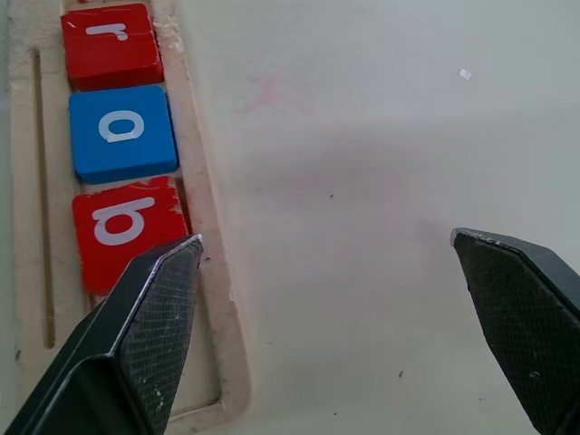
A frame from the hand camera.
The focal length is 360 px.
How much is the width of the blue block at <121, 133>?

3.1 centimetres

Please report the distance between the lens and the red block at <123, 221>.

10.6 centimetres

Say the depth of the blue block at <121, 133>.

11.7 centimetres

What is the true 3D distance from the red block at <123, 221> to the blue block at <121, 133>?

3.1 centimetres

